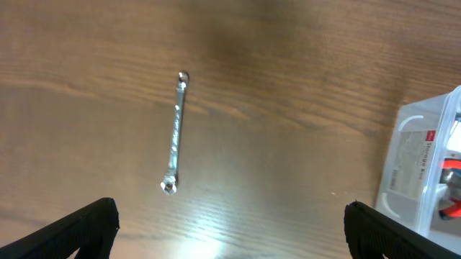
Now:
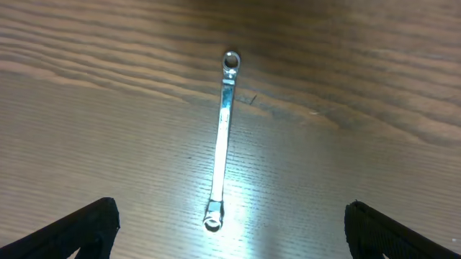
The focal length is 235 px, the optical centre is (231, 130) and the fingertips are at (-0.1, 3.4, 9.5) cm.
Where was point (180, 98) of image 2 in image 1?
[151, 103]
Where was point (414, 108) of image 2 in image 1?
[294, 106]
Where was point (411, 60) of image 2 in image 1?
[288, 78]
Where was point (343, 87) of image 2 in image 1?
[251, 94]
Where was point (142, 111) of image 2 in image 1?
[126, 112]
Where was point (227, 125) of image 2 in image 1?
[180, 120]
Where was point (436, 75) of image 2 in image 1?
[304, 87]
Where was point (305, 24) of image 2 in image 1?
[225, 58]
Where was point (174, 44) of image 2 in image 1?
[149, 69]
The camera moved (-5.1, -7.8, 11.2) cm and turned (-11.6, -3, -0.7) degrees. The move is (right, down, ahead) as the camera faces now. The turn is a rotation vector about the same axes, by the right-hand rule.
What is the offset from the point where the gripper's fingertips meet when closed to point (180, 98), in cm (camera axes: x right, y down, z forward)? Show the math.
In image 1: (151, 103)
Lens distortion: small
With the camera's turn undone = (151, 103) rotated by (11.6, 3, 0.7) degrees = (162, 53)
Shift in y = 53 - 98 = -45 px
Pixels from centre = 53 - 130 = -77 px
Depth = (focal length × move down - pixels from centre × move ahead) / shift = (235 × (-7.8) - (-77) × 11.2) / (-45) = (-1833 - (-862.4)) / (-45) = -970.6 / (-45) = 21.6 cm
Right of the camera = (x - centre x) × depth / focal length = (180 - 231) × 21.6 / 235 = -4.7 cm
Down from the camera = (y - centre y) × depth / focal length = (98 - 130) × 21.6 / 235 = -2.9 cm
From the fingertips = (right, down, depth) - fingertips = (-4.7, -2.9, 21.6) - (-0.1, 3.4, 9.5) = (-4.6, -6.3, 12.1) cm
Between the fingers? no
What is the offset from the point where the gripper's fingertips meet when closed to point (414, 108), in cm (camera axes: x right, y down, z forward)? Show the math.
In image 1: (294, 106)
Lens distortion: small
With the camera's turn undone = (294, 106) rotated by (11.6, 3, 0.7) degrees = (311, 56)
Shift in x = 311 - 414 = -103 px
Pixels from centre = 311 - 231 = 80 px
Depth = (focal length × move right - pixels from centre × move ahead) / shift = (235 × (-5.1) - 80 × 11.2) / (-103) = (-1198.5 - 896) / (-103) = -2094.5 / (-103) = 20.3 cm
Right of the camera ≈ 16.0 cm
Down from the camera ≈ -1.9 cm
From the fingertips = (right, down, depth) - fingertips = (16.0, -1.9, 20.3) - (-0.1, 3.4, 9.5) = (16.1, -5.3, 10.8) cm
Between the fingers? no
